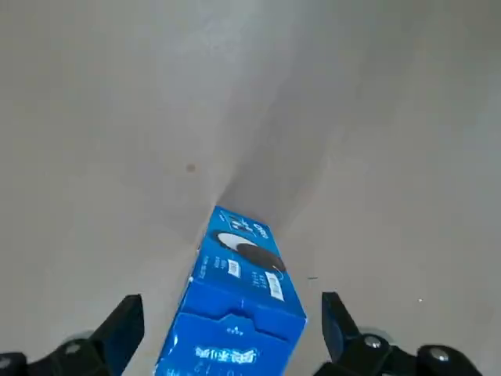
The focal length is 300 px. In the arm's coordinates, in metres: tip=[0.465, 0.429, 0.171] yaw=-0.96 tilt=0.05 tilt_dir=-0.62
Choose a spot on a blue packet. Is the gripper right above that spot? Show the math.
Blue packet: pixel (239, 302)
Going straight down, the gripper lands at: (235, 295)
Gap right in the picture ~ 0.002 m
Gap up in the picture ~ 0.002 m
Picture right, in the arm's axes = (cos(yaw), sin(yaw)) = (cos(-0.96), sin(-0.96)) = (0.574, -0.819)
Picture up, in the arm's axes = (-sin(yaw), cos(yaw)) = (0.819, 0.574)
Move = gap right * picture right + gap up * picture up = 0.002 * (0.574, -0.819) + 0.002 * (0.819, 0.574) = (0.003, 0.000) m
Goal = tip + move = (0.465, 0.429) + (0.003, 0.000) = (0.468, 0.429) m
Length of the move = sqrt(0.003**2 + 0.000**2) = 0.003 m
Lined up (within 0.02 m)? 0.003 < 0.02, so yes
